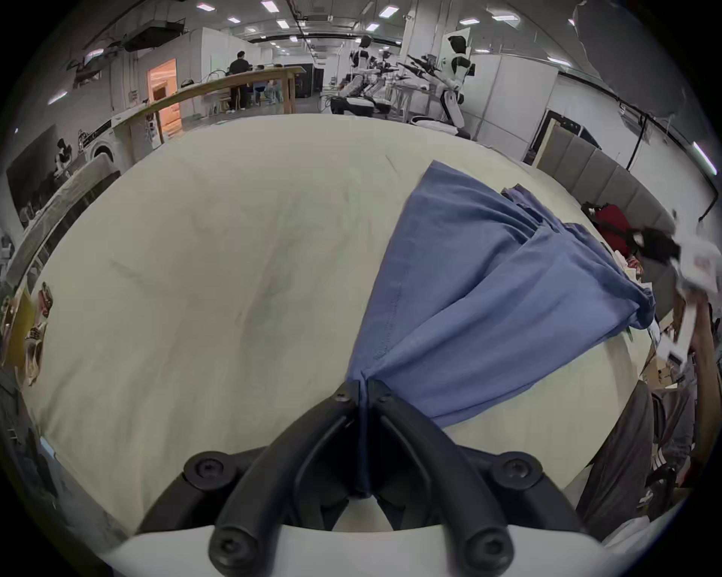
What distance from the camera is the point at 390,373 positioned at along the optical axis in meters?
0.14

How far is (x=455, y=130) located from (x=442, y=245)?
2.54 m

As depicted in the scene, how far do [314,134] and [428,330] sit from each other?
1.773 feet

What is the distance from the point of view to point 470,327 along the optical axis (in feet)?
0.54

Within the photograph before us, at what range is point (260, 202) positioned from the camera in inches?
8.81

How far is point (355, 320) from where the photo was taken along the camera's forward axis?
16.8 centimetres

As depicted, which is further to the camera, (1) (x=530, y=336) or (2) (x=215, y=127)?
(2) (x=215, y=127)

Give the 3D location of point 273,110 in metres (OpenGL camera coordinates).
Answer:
(-1.949, 4.000, -3.406)

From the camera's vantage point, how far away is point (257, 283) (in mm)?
157

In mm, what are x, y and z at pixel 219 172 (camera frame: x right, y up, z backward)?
(-244, 200, -279)

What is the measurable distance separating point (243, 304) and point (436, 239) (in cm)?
20.9

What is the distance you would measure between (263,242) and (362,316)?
0.11 meters

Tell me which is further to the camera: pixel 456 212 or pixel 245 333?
pixel 456 212

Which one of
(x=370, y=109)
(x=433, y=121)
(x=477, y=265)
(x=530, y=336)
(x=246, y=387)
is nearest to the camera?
(x=246, y=387)

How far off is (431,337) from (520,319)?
4.35 inches

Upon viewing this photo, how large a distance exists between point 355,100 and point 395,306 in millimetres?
3805

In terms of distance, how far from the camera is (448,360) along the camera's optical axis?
0.15m

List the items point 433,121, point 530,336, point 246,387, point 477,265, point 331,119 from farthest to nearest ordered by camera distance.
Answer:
point 433,121
point 331,119
point 477,265
point 530,336
point 246,387

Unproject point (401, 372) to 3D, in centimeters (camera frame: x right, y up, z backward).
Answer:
(2.9, -6.0, -14.4)

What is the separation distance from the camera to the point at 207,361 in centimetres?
11.7

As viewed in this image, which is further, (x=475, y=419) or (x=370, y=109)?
(x=370, y=109)

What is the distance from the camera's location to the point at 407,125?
0.73 meters

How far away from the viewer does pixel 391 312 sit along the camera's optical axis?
0.575ft
